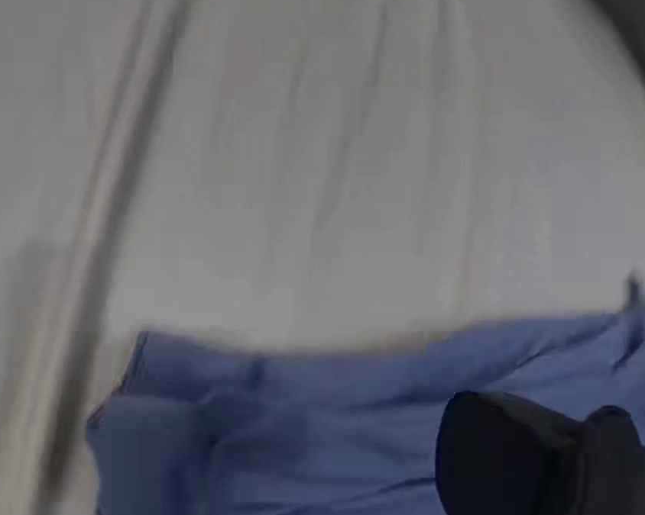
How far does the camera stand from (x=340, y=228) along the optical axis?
274 mm

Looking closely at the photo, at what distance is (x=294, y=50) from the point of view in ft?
1.02

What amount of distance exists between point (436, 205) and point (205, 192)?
172 mm

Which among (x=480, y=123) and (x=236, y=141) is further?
(x=480, y=123)

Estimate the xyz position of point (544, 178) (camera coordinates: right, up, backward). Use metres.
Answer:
(0.229, 0.069, -0.410)

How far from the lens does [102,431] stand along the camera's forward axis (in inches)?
6.95

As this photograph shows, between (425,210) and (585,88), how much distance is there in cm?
49.0

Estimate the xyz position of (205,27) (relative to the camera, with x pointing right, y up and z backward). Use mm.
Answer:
(-80, 168, -279)

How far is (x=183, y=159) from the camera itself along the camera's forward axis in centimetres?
23.9

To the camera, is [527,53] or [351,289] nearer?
[351,289]

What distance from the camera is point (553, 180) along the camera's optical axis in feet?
1.38

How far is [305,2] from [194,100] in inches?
6.45

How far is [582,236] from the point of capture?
0.41 metres

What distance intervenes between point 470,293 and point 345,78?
187mm

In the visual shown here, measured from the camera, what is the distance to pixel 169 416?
0.632 ft

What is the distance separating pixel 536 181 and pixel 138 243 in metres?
0.37

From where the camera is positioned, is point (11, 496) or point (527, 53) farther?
point (527, 53)

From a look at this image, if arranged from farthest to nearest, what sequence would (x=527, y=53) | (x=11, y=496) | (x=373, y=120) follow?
(x=527, y=53)
(x=373, y=120)
(x=11, y=496)

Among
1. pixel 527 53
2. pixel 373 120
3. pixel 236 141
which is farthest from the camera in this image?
pixel 527 53

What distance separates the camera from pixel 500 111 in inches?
16.34

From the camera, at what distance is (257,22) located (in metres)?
0.30

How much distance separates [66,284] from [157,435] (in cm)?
8.7

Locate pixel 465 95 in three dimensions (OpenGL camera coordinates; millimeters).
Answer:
(144, 148, -392)
